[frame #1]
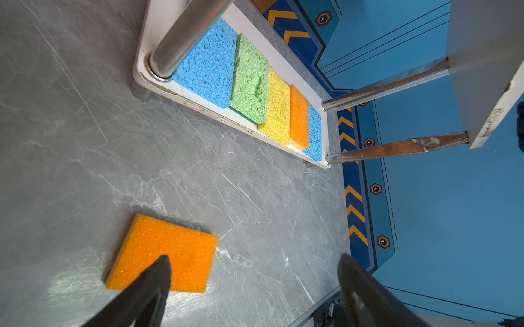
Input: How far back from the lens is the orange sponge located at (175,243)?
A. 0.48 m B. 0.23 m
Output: B
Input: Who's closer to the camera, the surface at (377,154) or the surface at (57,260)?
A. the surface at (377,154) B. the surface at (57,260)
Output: B
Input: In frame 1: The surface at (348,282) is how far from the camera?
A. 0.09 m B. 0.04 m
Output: A
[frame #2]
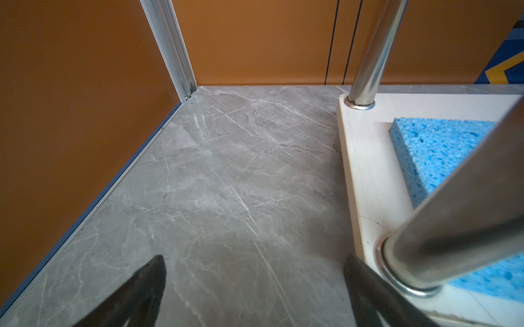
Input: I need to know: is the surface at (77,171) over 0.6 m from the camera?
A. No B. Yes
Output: A
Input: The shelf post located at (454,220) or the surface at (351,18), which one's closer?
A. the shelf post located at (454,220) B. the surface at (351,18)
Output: A
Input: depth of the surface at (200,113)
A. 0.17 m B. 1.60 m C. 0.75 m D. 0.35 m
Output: D
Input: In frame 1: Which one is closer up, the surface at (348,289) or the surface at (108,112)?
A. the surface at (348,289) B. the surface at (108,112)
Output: A
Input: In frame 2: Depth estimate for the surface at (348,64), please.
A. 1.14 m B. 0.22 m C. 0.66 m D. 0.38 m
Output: D
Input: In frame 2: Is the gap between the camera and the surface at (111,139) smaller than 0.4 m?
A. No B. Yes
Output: B
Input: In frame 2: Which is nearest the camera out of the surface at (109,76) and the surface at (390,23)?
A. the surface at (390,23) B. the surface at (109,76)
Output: A
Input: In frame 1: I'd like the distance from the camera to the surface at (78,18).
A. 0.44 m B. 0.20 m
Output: B
